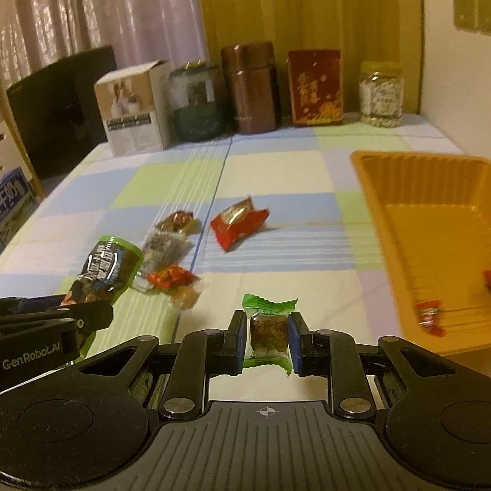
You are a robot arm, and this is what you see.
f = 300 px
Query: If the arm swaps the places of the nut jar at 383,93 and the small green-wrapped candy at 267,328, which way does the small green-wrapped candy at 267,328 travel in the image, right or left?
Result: right
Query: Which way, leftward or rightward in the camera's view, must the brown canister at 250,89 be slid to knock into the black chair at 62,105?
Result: leftward
